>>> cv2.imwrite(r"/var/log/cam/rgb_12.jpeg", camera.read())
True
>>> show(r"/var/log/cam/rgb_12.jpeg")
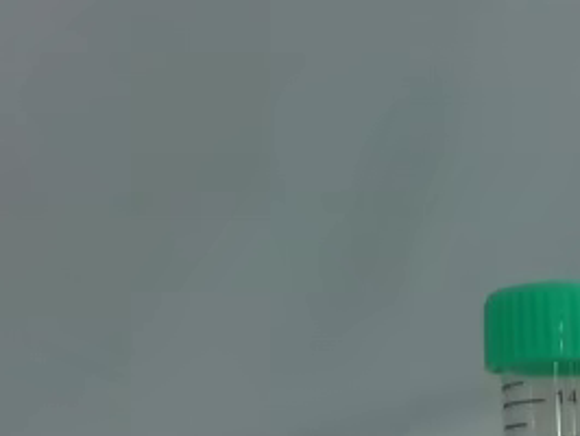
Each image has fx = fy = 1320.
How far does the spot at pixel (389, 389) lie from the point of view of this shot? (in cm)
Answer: 56.4 centimetres
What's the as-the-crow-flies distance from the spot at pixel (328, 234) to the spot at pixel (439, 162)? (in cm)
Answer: 5.6 centimetres
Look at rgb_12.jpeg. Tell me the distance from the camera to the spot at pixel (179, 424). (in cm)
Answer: 48.1 centimetres
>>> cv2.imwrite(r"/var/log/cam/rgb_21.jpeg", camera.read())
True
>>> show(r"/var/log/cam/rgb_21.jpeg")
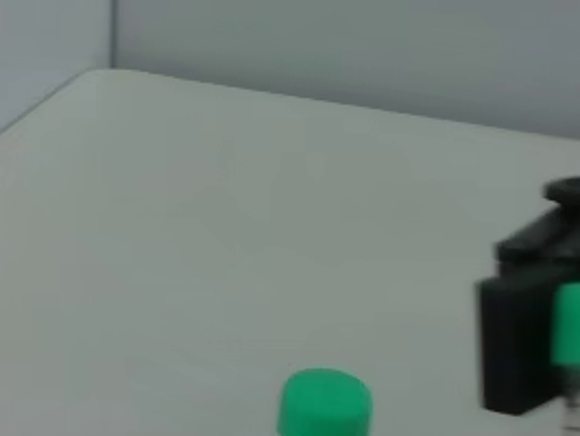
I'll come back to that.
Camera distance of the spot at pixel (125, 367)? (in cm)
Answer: 51.1 centimetres
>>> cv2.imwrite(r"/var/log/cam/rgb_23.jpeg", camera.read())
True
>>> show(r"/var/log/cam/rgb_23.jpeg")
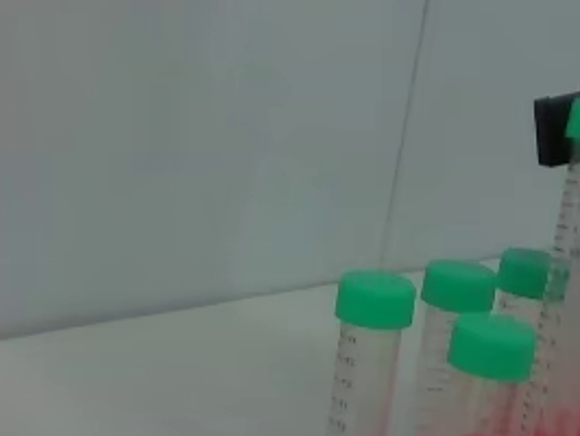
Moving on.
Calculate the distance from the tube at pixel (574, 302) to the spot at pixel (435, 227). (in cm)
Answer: 43.3 centimetres
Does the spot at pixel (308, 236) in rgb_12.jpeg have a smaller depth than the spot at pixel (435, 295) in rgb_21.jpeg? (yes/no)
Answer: yes
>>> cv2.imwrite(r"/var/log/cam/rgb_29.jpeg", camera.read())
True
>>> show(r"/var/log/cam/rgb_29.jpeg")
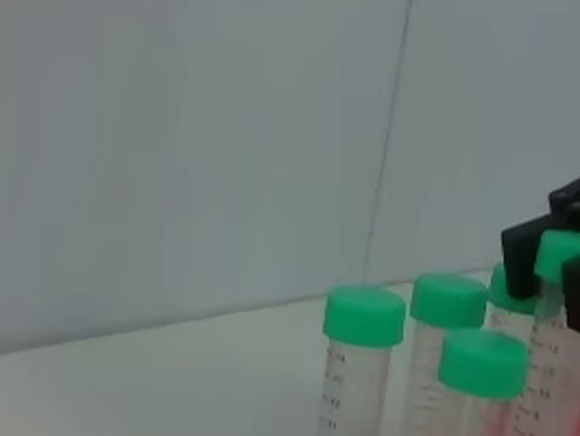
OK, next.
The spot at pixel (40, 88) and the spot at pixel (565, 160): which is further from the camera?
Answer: the spot at pixel (565, 160)
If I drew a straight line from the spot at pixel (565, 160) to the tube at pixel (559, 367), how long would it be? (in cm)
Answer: 54.5 centimetres
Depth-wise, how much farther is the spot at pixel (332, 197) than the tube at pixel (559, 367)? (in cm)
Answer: 36.9 centimetres
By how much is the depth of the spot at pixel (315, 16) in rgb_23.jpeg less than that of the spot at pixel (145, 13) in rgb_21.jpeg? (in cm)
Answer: 15.4 centimetres
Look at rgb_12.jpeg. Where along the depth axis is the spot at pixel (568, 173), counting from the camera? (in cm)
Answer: 57.2 centimetres
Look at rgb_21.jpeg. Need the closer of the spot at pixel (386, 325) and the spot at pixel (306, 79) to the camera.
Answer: the spot at pixel (386, 325)
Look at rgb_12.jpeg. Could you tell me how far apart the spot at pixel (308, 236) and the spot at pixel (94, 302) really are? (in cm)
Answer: 9.1 centimetres
